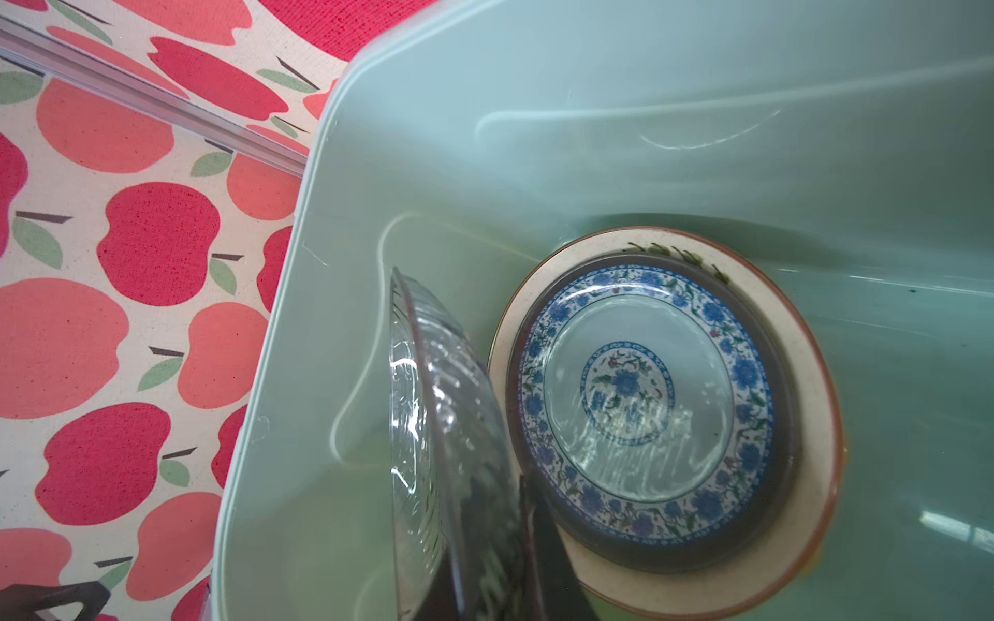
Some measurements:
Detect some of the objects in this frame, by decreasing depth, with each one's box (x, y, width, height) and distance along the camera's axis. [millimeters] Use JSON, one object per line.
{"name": "blue floral plate", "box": [506, 253, 292, 319], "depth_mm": 190}
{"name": "beige plate", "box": [489, 227, 354, 392], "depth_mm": 141}
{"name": "light green plastic bin", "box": [212, 0, 782, 621], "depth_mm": 106}

